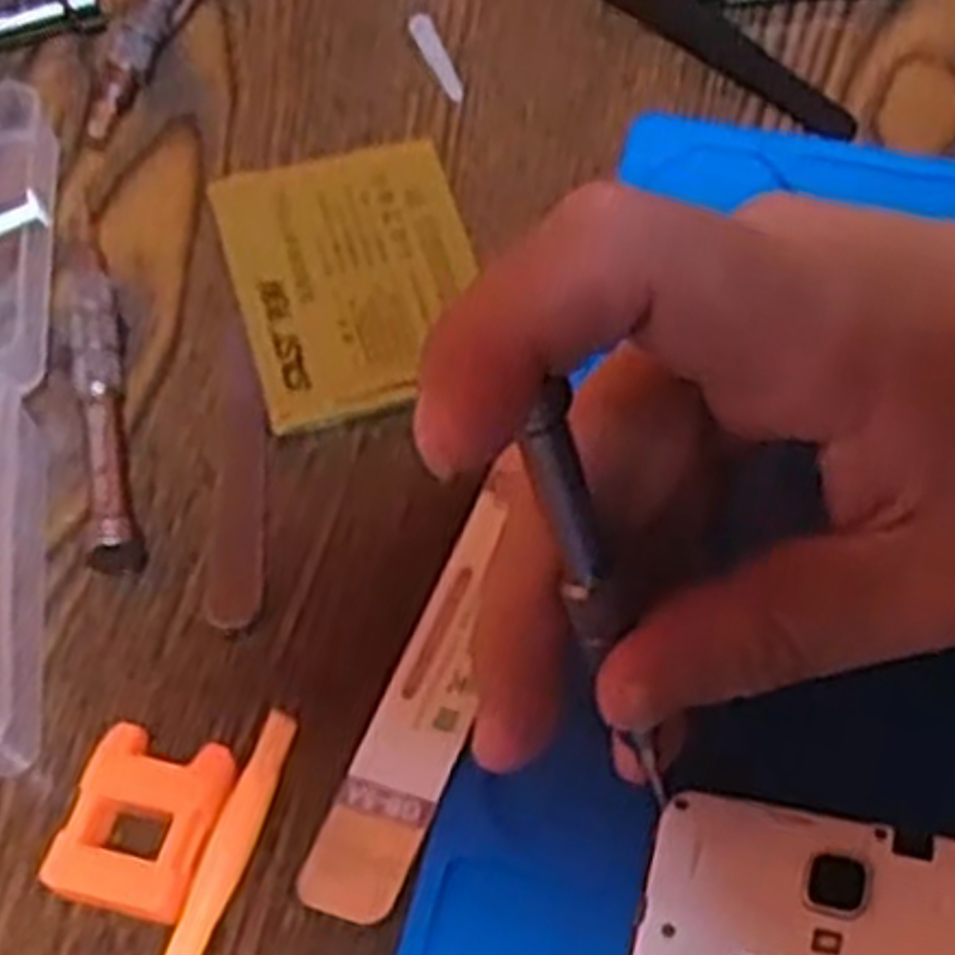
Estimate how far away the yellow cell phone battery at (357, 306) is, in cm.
34.1
